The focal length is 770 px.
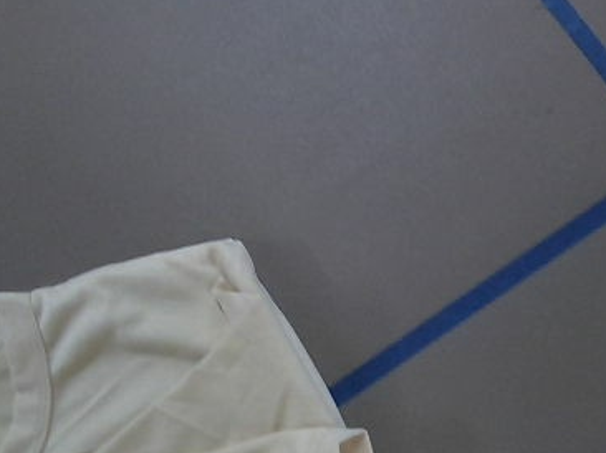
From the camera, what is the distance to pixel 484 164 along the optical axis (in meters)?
0.352

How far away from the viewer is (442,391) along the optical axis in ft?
1.094

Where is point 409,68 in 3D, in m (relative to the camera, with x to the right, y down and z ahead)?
(0.051, -0.075, 0.367)

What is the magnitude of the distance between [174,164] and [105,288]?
2.65 inches

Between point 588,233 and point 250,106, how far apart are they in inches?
6.68

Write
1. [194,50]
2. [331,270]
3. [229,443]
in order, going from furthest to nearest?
[194,50] → [331,270] → [229,443]

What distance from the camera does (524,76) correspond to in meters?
0.357

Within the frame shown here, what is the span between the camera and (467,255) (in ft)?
1.129

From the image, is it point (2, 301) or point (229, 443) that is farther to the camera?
point (2, 301)

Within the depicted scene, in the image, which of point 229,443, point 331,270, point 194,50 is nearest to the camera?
point 229,443

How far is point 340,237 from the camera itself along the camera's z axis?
356mm

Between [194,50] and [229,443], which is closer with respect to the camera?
[229,443]

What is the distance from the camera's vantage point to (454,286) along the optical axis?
0.342 metres

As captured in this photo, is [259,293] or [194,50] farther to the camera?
[194,50]

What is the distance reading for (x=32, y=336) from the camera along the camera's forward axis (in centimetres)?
36.6

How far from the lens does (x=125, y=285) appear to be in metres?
0.358

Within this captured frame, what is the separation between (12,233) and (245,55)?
14.2 centimetres

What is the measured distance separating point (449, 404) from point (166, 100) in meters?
0.199

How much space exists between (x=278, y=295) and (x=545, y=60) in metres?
0.167

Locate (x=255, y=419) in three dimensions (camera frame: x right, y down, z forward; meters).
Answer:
(-0.020, 0.083, 0.327)

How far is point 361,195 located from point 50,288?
0.500ft

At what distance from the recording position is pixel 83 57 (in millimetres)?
396

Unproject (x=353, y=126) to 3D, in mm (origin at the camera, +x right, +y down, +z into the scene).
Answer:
(24, -47, 366)
